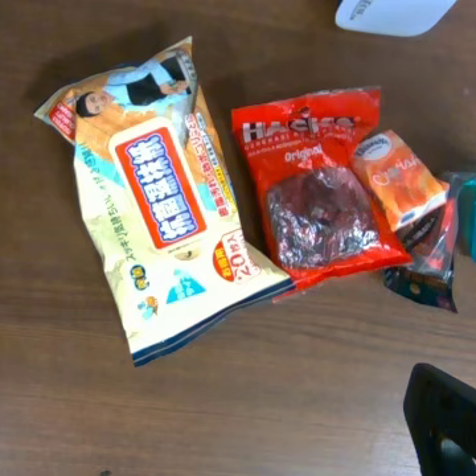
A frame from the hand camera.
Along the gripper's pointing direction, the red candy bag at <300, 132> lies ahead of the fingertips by 26.6 cm.
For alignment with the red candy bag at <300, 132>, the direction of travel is right.
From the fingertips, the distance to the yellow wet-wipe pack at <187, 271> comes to 23.4 cm.
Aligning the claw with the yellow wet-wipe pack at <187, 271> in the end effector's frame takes 0.8 cm to the left and 9.5 cm down.
